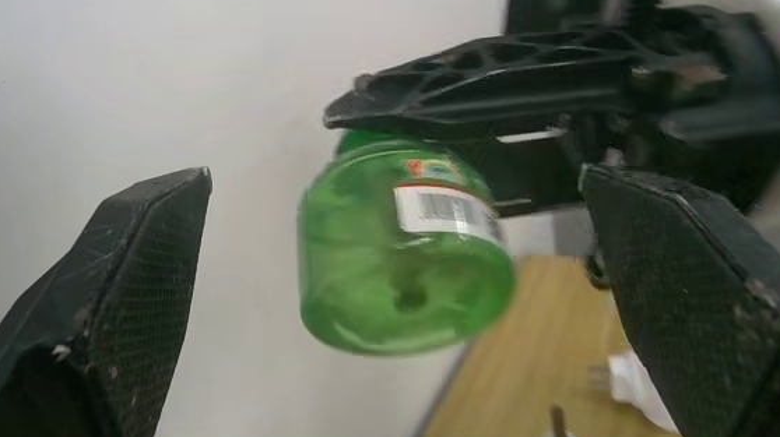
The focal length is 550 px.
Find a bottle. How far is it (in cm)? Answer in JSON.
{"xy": [406, 270], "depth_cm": 10.7}
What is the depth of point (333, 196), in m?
0.116
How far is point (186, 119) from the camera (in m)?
0.216
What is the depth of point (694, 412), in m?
0.067
